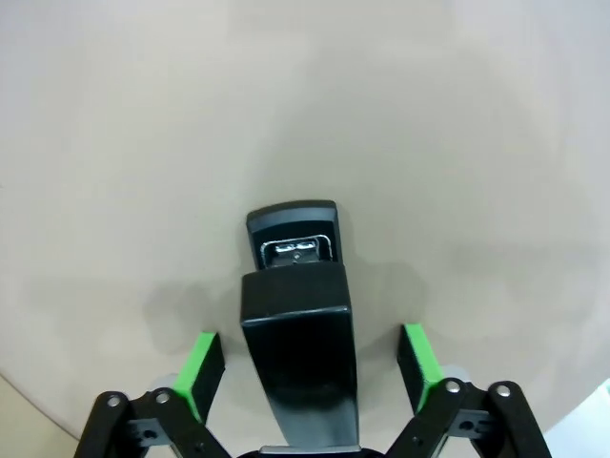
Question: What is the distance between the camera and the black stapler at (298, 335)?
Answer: Its depth is about 8.5 centimeters.

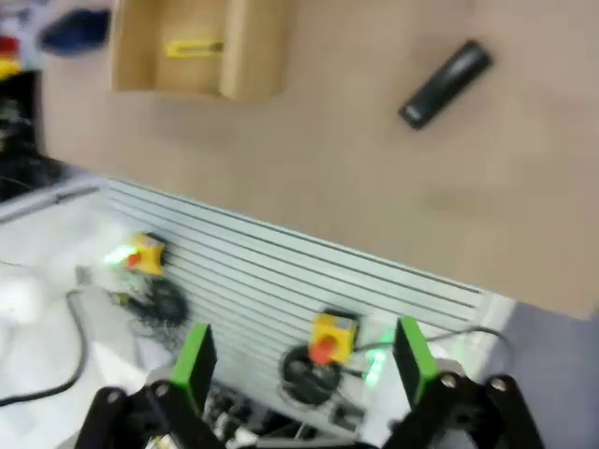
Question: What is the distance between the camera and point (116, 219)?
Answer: Its depth is about 86.5 centimeters.

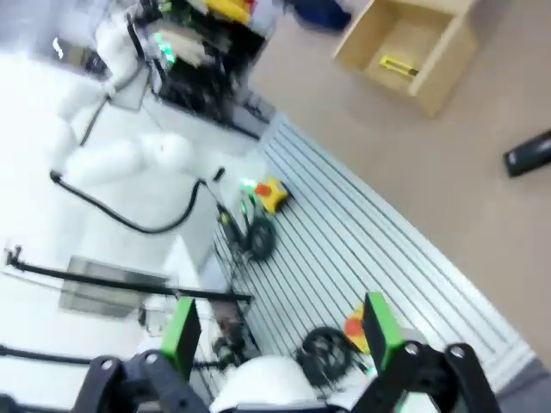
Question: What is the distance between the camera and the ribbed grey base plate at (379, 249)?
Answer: Its depth is about 68.3 centimeters.

